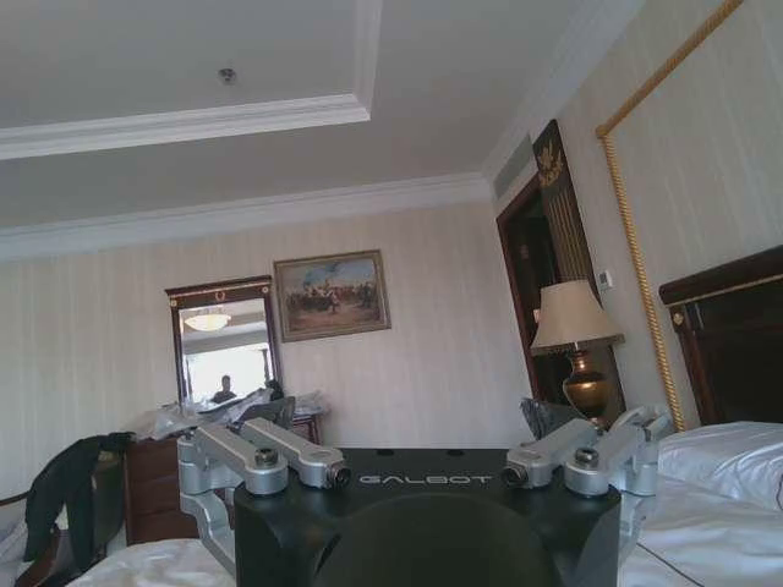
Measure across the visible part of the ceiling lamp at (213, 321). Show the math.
Real size ≈ 31.2 cm
Edges: (185, 321), (229, 321)
Size in the image = 229 − 185 = 44 px
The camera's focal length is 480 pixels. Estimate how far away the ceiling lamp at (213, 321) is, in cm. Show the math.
Depth = focal length × real size / size in the image = 480 × 31.2 / 44 = 340.4 cm
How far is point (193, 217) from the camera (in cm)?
363.0
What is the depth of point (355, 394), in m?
3.484
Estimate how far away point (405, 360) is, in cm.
356.0
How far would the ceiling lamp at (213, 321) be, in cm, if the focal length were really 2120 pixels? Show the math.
Depth = focal length × real size / size in the image = 2120 × 31.2 / 44 = 1503.3 cm
